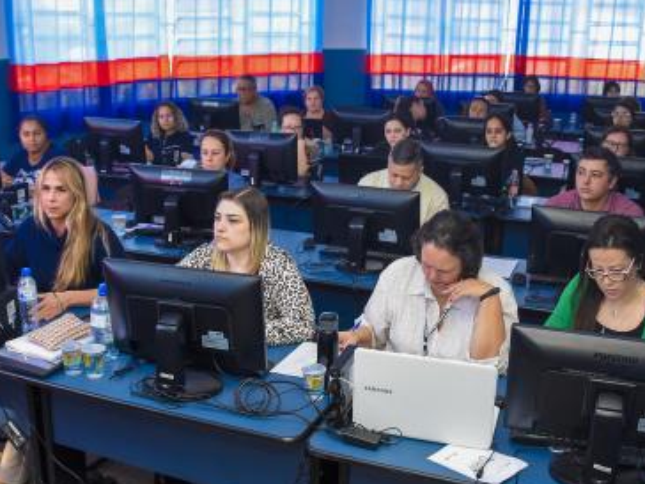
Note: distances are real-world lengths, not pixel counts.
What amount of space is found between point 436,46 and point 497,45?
2.28ft

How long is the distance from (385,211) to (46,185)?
1.40m

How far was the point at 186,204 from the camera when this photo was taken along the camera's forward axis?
4192mm

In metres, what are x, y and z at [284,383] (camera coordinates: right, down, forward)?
(-0.12, 0.45, 2.77)

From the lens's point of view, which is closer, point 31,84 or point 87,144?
point 87,144

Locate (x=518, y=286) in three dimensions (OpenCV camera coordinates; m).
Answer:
(0.84, 0.19, 3.79)

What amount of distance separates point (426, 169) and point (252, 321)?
2.55 m

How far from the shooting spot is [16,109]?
676cm

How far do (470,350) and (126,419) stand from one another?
117 cm

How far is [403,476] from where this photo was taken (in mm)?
2503

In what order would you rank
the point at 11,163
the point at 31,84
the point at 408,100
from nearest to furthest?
the point at 11,163, the point at 31,84, the point at 408,100

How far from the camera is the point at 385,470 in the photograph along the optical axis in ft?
8.22

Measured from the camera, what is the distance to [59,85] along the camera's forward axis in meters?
7.14

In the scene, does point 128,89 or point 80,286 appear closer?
point 80,286

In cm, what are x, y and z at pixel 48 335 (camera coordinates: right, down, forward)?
(-94, 32, 300)

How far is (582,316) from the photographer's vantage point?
2882 mm

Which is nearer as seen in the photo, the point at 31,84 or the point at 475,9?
the point at 31,84

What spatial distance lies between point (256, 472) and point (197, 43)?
6.44 m

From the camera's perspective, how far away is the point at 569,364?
87.0 inches

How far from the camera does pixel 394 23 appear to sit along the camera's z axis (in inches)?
394

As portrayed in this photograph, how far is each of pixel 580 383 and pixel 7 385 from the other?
2071 mm

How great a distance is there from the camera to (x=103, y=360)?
290cm

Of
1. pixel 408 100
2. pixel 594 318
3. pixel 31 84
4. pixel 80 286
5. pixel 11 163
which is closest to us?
pixel 594 318
